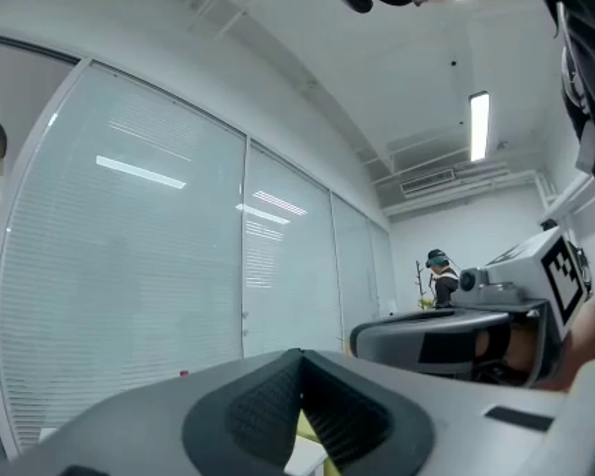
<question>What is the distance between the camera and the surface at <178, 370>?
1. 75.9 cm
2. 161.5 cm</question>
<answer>1</answer>
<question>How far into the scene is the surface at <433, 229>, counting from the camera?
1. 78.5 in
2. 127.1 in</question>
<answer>2</answer>
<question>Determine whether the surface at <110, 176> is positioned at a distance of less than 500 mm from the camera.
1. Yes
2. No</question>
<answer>2</answer>
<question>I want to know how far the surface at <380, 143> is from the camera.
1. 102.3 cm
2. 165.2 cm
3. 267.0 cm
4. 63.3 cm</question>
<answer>3</answer>
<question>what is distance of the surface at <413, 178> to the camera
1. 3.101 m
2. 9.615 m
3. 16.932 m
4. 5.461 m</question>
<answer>1</answer>
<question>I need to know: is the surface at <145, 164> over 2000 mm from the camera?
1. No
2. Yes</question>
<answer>1</answer>
